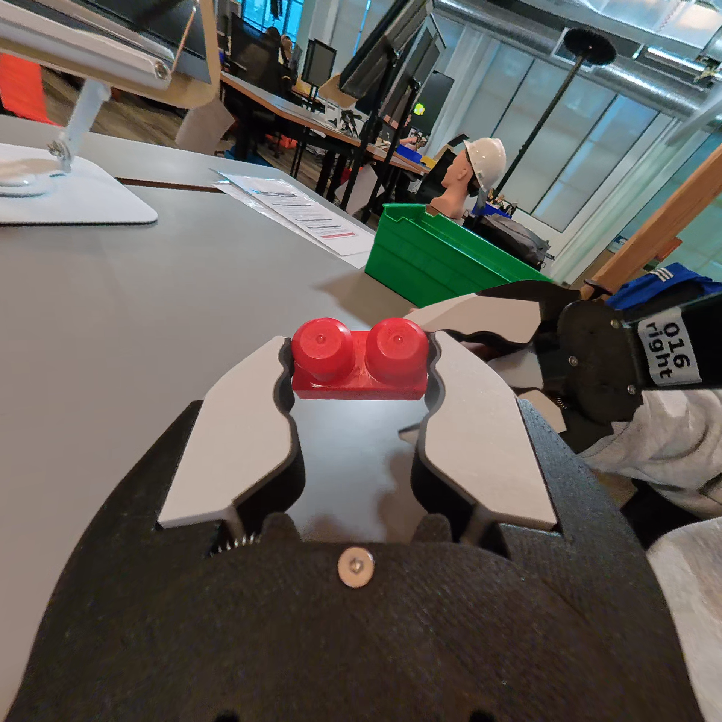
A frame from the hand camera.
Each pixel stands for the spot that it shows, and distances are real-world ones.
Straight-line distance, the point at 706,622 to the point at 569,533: 10.0 in.
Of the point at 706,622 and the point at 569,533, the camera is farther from the point at 706,622.
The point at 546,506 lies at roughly 2.5 in from the camera.
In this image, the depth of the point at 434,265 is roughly 16.9 in.
